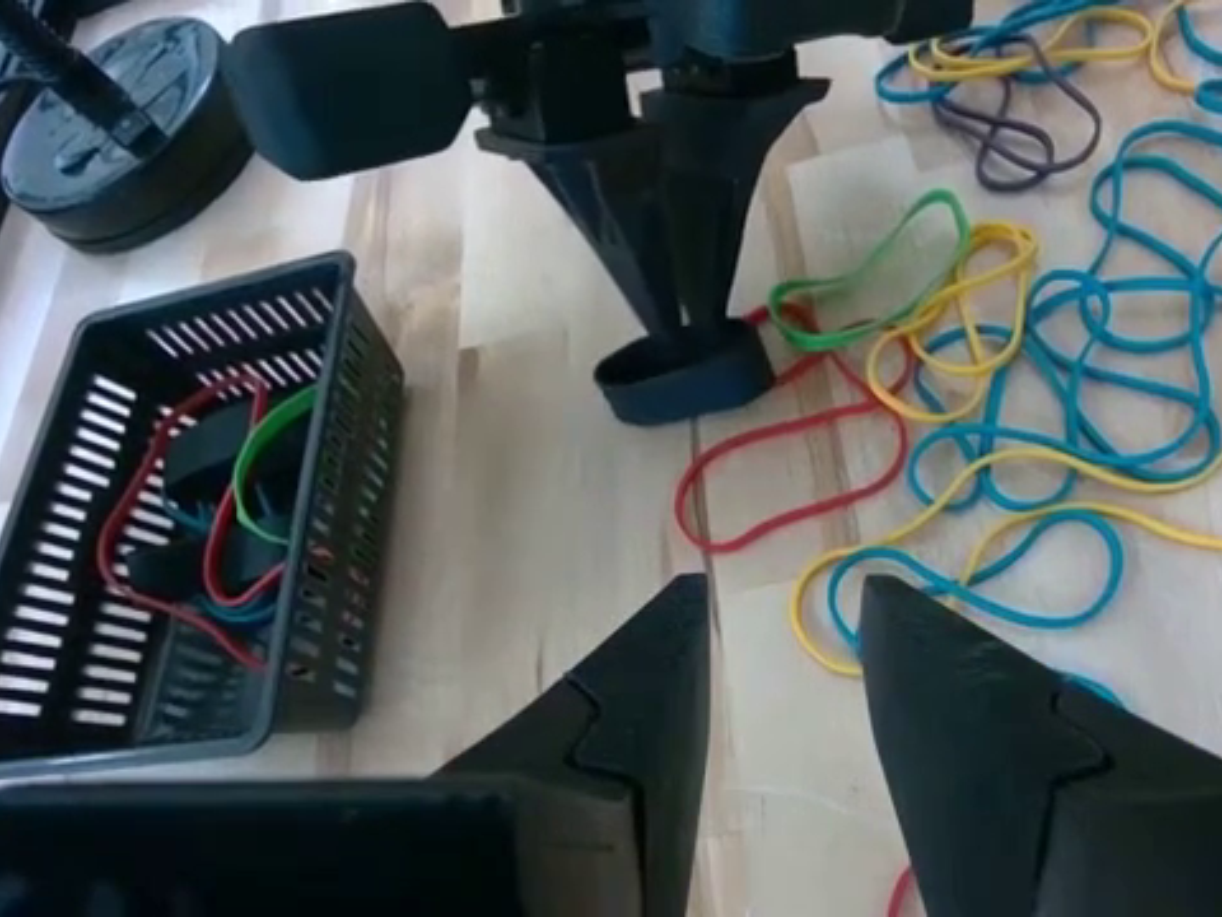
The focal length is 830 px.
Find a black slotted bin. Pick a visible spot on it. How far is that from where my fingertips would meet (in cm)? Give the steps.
Where the fingertips would meet: pixel (788, 610), depth ≈ 11.0 cm
Black slotted bin: pixel (90, 686), depth ≈ 25.8 cm
Forward = object depth - fingertip depth = 25.8 - 11.0 = 14.8 cm
Right of the fingertips ≈ -20.7 cm
Down from the fingertips ≈ 5.1 cm
Straight-line distance = √(forward² + right² + down²) = √(14.8² + (-20.7)² + 5.1²) = 26.0 cm
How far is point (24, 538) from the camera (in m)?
0.25
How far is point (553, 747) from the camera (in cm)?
6.2
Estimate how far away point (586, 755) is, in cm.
6.1
